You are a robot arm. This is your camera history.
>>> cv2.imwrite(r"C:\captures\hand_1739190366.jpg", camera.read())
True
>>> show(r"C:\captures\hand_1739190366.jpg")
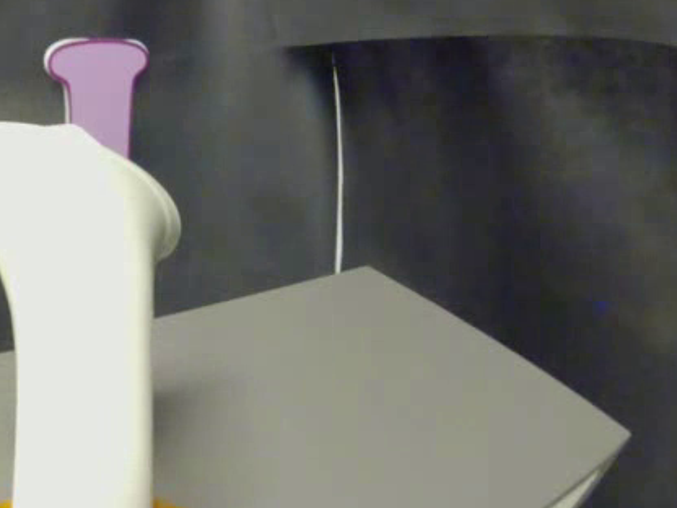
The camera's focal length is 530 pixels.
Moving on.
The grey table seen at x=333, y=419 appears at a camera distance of 30.4 cm.
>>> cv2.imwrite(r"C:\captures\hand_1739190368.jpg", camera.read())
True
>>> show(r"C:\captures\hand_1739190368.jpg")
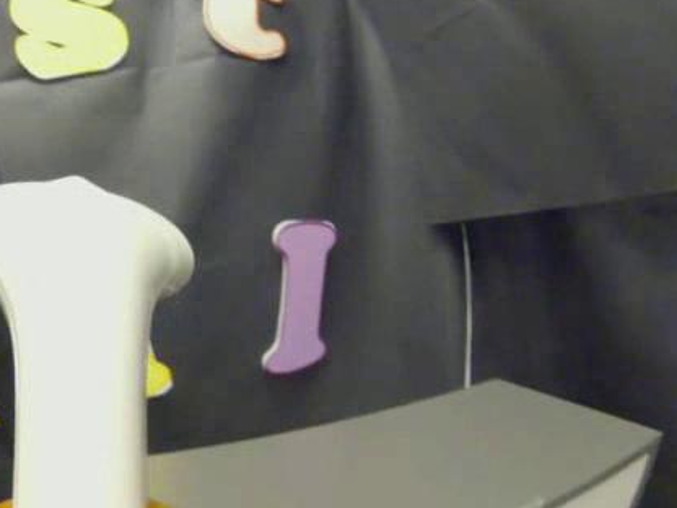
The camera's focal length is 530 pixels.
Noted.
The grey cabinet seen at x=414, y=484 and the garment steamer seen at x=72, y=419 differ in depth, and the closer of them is the garment steamer.
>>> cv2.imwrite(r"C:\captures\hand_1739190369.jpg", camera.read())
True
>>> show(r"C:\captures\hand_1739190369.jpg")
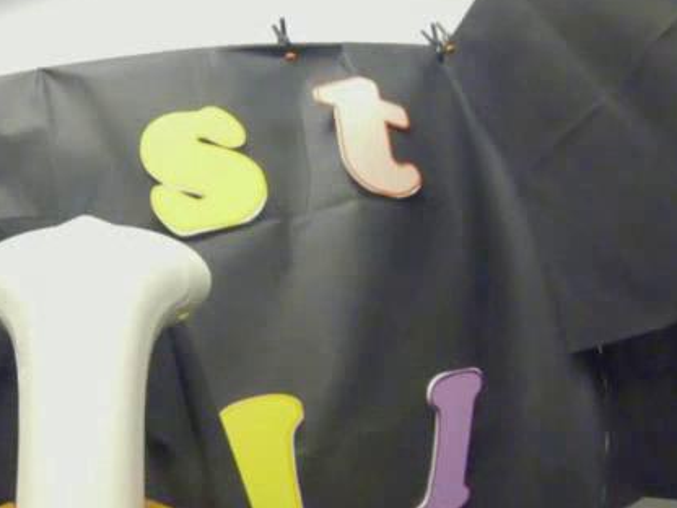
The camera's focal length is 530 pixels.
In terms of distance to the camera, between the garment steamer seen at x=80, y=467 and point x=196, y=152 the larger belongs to point x=196, y=152.
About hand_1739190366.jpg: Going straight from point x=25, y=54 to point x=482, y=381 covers 59.1 cm.
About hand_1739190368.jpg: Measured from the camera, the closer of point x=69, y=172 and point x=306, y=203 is point x=69, y=172.
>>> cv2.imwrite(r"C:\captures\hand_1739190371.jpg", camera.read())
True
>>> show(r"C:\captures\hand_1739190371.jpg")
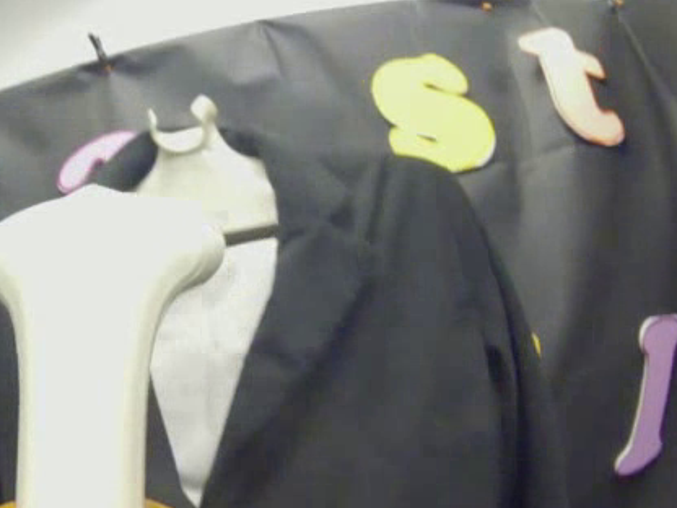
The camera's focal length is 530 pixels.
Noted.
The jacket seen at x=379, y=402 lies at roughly 32.5 cm from the camera.
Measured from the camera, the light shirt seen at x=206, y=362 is 34.0 cm away.
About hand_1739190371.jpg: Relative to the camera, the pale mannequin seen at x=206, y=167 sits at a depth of 41.6 cm.
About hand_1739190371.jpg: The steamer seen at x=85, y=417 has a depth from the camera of 11.5 cm.
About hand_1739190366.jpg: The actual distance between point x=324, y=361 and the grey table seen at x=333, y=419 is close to 6.9 cm.
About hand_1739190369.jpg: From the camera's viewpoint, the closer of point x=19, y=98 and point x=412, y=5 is point x=19, y=98.
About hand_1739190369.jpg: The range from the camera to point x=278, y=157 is 88.9 cm.
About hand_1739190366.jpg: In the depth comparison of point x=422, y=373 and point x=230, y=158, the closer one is point x=422, y=373.
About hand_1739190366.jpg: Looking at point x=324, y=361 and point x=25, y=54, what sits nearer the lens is point x=324, y=361.
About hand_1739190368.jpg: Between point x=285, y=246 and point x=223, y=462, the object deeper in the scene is point x=285, y=246.
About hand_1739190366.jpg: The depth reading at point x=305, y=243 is 81.3 cm.
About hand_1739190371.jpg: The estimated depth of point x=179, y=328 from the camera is 34.8 cm.
